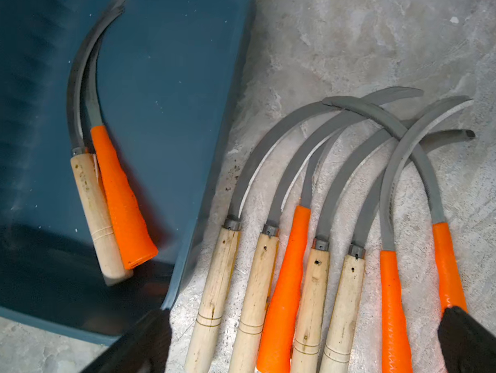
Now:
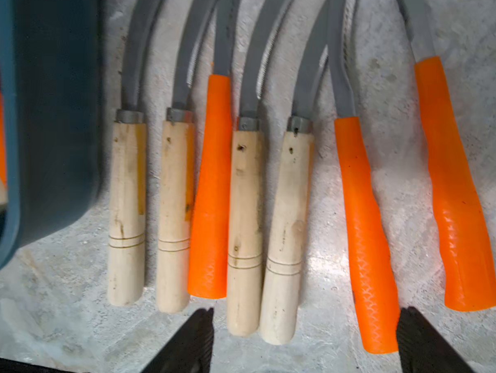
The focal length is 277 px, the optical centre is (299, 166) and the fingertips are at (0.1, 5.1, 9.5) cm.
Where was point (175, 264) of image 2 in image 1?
[252, 345]
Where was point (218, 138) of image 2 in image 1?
[297, 251]
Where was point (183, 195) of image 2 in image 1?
[266, 290]
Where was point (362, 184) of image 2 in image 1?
[396, 299]
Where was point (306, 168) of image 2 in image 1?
[361, 283]
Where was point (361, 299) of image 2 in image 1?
out of view
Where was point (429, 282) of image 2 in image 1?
out of view
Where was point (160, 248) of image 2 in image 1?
[242, 330]
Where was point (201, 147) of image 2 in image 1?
[282, 255]
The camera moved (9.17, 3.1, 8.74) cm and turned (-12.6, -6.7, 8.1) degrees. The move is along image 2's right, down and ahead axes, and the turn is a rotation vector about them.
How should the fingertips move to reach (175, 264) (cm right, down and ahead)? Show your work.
Same point in image 1: (252, 345)
Lens distortion: small
Without the rotation = (252, 345) rotated by (12.6, 6.7, -8.1) degrees = (307, 269)
Disparity in x = 307 - 175 = 132 px
Pixels from centre = 307 - 299 = 8 px
Depth = (focal length × move right - pixels from centre × move ahead) / disparity = (277 × 9.17 - 8 × 8.74) / 132 = (2540.09 - 69.92) / 132 = 2470.17 / 132 = 18.7 cm
Right of the camera ≈ -8.4 cm
Down from the camera ≈ 6.2 cm
From the fingertips = (right, down, depth) - fingertips = (-8.4, 6.2, 18.7) - (0.1, 5.1, 9.5) = (-8.5, 1.1, 9.2) cm
If I closed now, would that point be between the fingertips? no
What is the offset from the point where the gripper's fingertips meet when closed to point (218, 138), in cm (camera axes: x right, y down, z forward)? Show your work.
Same point in image 1: (297, 251)
Lens distortion: small
Without the rotation = (297, 251) rotated by (12.6, 6.7, -8.1) degrees = (336, 185)
Disparity in x = 336 - 218 = 118 px
Pixels from centre = 336 - 299 = 37 px
Depth = (focal length × move right - pixels from centre × move ahead) / disparity = (277 × 9.17 - 37 × 8.74) / 118 = (2540.09 - 323.38) / 118 = 2216.71 / 118 = 18.8 cm
Right of the camera = (x - centre x) × depth / focal length = (218 - 299) × 18.8 / 277 = -5.5 cm
Down from the camera = (y - centre y) × depth / focal length = (138 - 166) × 18.8 / 277 = -1.9 cm
From the fingertips = (right, down, depth) - fingertips = (-5.5, -1.9, 18.8) - (0.1, 5.1, 9.5) = (-5.6, -7.0, 9.3) cm
If I closed now, would that point be between the fingertips? no
